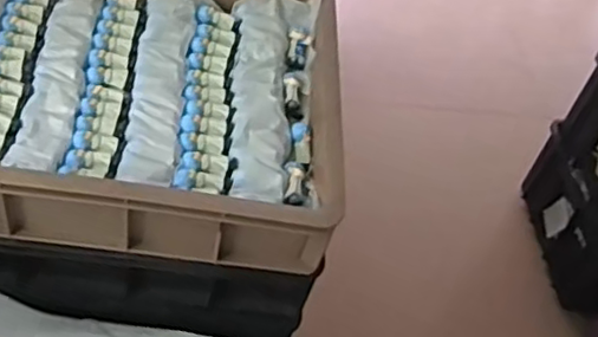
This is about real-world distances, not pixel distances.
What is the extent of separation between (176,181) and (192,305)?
0.18m

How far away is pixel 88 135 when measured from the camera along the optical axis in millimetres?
779

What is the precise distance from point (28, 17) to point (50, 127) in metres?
0.20

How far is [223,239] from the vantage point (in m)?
0.78

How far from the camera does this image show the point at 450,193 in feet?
6.21

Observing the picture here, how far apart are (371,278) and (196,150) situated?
1188 mm

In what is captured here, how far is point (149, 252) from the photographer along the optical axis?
0.78 m

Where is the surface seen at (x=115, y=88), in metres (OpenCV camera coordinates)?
(-0.228, -0.099, 0.835)

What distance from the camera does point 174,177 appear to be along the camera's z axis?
2.502 ft

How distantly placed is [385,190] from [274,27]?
109.1 cm

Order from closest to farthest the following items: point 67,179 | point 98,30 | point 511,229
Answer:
point 67,179
point 98,30
point 511,229

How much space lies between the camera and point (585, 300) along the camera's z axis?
5.252 feet

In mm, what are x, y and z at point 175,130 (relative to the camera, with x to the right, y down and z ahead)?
(-145, -44, 800)

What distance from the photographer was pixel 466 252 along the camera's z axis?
1815mm

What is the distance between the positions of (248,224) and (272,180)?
0.07 meters

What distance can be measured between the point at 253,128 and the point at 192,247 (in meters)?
0.16

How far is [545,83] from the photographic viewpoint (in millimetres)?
2088

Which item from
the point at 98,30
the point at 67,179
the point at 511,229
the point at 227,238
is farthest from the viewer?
the point at 511,229

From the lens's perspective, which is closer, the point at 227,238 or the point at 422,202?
the point at 227,238

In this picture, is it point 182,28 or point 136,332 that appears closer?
point 136,332

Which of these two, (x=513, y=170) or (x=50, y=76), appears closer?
(x=50, y=76)

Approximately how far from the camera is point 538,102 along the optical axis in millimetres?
2042

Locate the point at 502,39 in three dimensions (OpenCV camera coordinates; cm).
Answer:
(64.0, -41.0, 225.6)
